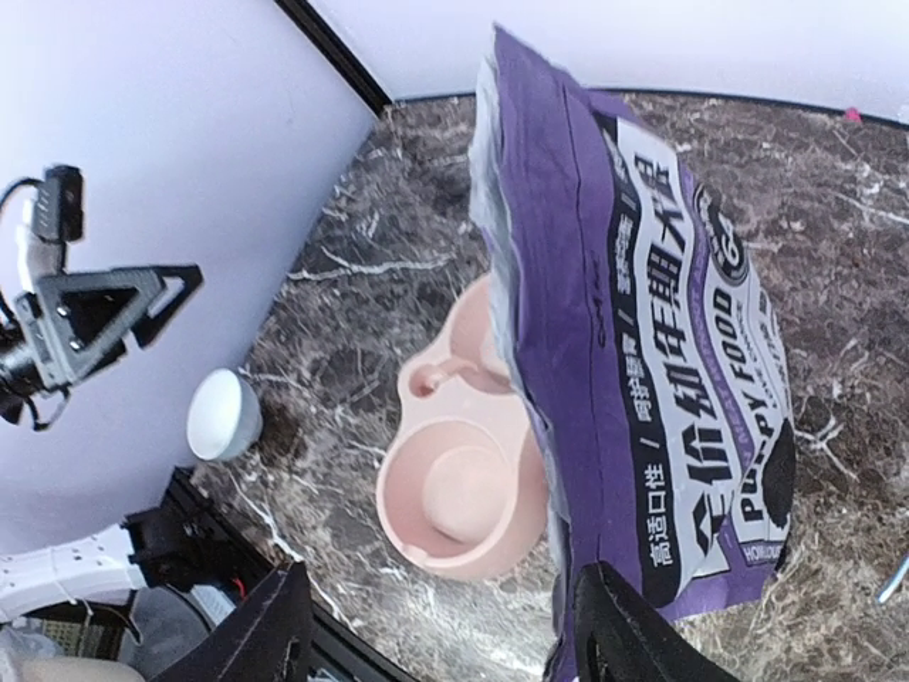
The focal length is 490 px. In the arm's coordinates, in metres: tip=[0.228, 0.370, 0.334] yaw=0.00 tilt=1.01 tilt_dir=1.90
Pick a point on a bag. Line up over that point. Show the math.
Bag: pixel (639, 384)
Going straight down, the gripper lands at: (628, 571)
Error right in the image ≈ 0.040 m
Error up in the image ≈ 0.068 m
Image right, in the arm's axes = (cos(yaw), sin(yaw)) = (cos(0.00), sin(0.00)) = (1.000, 0.000)
Image up, in the arm's axes = (-sin(yaw), cos(yaw)) = (0.000, 1.000)
Move = error right × image right + error up × image up = 0.040 × (1.000, 0.000) + 0.068 × (0.000, 1.000) = (0.040, 0.068) m
Goal = tip + move = (0.228, 0.370) + (0.040, 0.068) = (0.268, 0.438) m
Distance to move = √(0.040² + 0.068²) = 0.079 m
Lined up before moving (within 0.02 m)? 0.079 ≥ 0.02, so no
